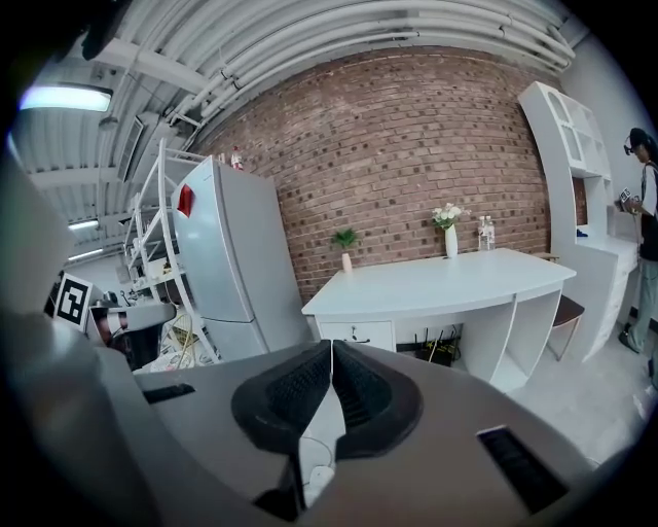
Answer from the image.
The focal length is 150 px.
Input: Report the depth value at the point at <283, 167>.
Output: 1095 mm.
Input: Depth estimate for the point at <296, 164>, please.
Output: 1062 mm.
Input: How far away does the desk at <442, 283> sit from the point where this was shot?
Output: 566 mm.
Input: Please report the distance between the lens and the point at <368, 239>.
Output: 1051 mm.
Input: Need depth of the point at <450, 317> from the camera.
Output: 932 mm.
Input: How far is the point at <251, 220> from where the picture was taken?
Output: 822 mm.
